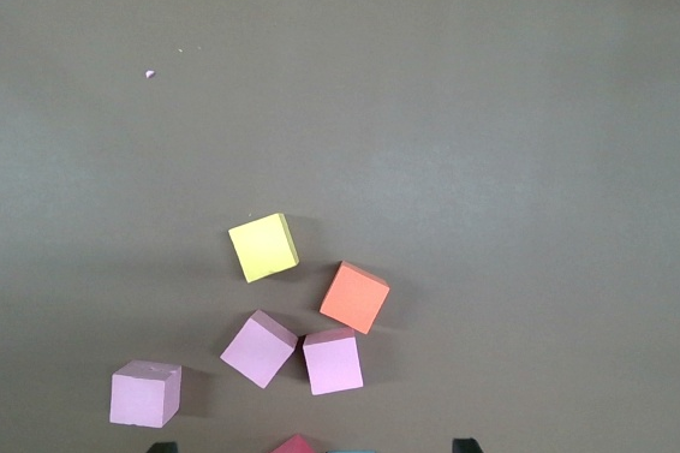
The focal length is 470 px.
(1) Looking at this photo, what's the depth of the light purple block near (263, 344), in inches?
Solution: 20.8 in
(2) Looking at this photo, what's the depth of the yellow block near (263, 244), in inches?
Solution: 20.3 in
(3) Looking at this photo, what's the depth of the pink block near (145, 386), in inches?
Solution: 20.9 in
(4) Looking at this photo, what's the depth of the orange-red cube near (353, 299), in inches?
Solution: 20.5 in
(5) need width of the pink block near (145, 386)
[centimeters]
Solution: 7.5 cm
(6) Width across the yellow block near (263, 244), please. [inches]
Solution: 2.5 in
